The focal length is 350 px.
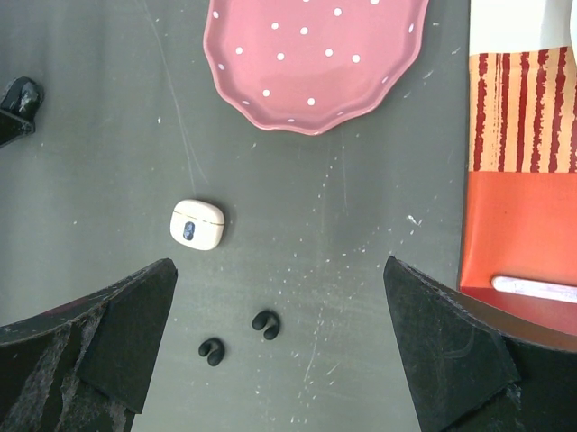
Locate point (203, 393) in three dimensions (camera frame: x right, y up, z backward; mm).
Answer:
(-87, -180, -361)

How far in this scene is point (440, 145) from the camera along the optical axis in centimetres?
29.1

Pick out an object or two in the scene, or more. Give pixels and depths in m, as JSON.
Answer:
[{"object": "striped orange placemat", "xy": [518, 208], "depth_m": 0.270}, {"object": "pink dotted plate", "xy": [315, 58], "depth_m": 0.312}, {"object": "small white charging case", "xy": [196, 223], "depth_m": 0.333}]

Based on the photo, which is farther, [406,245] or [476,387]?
[406,245]

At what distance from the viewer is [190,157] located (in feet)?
1.19

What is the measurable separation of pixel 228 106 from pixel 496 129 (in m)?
0.24

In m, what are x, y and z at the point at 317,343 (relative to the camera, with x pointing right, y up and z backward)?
(0.027, -0.115, -0.324)

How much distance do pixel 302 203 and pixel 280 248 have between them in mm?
47

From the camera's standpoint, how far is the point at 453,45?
287mm

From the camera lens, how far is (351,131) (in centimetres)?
31.3

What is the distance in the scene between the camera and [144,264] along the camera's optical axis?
0.38 m

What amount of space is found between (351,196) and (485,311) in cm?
22.7

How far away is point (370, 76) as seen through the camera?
0.30 metres

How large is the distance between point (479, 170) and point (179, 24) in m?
0.32

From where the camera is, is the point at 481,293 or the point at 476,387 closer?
the point at 476,387

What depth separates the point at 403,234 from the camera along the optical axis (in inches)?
11.86

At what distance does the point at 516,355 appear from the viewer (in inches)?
2.59

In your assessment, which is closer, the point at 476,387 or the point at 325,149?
the point at 476,387
